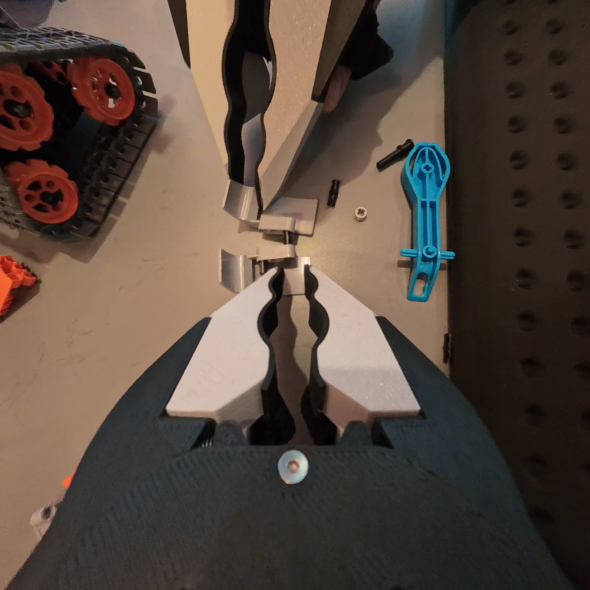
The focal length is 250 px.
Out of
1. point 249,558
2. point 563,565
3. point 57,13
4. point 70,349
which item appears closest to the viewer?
point 249,558

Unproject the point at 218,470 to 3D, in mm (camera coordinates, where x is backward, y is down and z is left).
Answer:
(-49, 35, 15)

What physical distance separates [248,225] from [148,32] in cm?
18.5

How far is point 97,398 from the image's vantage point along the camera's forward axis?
0.155 meters

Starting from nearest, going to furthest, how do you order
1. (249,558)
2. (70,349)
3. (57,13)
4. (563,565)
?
(249,558) < (563,565) < (70,349) < (57,13)

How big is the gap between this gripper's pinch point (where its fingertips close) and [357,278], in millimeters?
38

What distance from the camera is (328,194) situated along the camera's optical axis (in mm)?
159

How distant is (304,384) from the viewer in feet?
0.478

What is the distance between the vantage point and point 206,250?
164 millimetres

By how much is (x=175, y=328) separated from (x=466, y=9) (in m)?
0.273

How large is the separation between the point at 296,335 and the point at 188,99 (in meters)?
0.190

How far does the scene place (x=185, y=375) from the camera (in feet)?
0.237

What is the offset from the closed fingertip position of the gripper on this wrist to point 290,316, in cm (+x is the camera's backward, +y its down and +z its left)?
(-0.1, 2.9, 0.3)

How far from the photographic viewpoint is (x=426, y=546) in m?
0.040

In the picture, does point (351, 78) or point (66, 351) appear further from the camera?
point (66, 351)

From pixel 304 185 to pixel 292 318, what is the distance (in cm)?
8.8

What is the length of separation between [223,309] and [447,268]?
5.18 inches

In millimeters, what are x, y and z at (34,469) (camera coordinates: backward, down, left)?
(-152, 107, 160)

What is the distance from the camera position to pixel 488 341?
12.4cm

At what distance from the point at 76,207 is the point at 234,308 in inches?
6.01

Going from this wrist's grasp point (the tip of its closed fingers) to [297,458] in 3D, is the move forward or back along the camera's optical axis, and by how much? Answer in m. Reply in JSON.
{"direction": "back", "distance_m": 0.100}

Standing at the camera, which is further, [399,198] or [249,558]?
[399,198]

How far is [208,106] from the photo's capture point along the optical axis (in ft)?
0.420

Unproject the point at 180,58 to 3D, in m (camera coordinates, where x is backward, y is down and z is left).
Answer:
(-0.189, -0.180, 0.088)

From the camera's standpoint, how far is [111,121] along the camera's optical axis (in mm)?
168

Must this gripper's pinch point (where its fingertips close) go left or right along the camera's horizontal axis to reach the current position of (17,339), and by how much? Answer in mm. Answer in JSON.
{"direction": "left", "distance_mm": 186}

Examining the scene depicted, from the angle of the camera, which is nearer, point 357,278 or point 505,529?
point 505,529
